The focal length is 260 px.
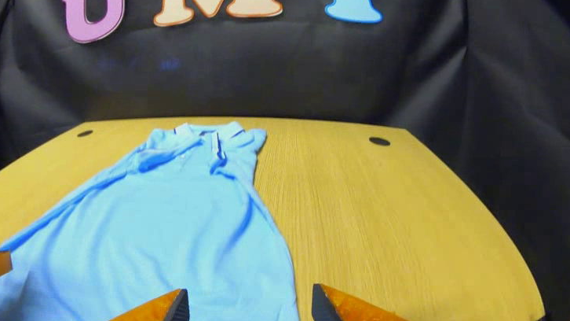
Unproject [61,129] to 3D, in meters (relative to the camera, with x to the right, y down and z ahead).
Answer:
(-0.720, -0.144, 0.575)

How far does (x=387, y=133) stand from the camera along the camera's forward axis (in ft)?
2.184

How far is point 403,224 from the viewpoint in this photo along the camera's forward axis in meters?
0.309

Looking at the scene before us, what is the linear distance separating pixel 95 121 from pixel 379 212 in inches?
33.73

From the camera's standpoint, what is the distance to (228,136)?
0.557 m

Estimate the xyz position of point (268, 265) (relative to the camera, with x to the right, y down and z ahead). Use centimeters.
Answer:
(-1.4, 12.1, 23.6)

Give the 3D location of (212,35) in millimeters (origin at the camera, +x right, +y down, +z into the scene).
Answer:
(-181, -393, 589)

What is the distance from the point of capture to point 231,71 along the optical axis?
645mm

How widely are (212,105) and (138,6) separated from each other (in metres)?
0.434

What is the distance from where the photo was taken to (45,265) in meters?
0.165

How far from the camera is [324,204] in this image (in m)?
0.344

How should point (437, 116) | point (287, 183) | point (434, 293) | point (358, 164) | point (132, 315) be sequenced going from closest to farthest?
point (132, 315), point (434, 293), point (287, 183), point (358, 164), point (437, 116)

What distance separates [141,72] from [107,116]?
0.199m

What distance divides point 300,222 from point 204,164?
0.205 meters

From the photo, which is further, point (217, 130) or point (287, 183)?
point (217, 130)

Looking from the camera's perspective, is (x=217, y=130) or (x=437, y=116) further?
(x=437, y=116)

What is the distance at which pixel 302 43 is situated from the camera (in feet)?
2.017

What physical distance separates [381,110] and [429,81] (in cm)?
21.7

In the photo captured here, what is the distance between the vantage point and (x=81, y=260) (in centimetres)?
19.0

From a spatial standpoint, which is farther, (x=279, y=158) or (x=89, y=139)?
(x=89, y=139)

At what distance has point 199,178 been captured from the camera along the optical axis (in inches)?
14.57

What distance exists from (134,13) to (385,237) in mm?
846

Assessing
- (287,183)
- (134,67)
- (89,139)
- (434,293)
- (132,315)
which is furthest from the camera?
(134,67)
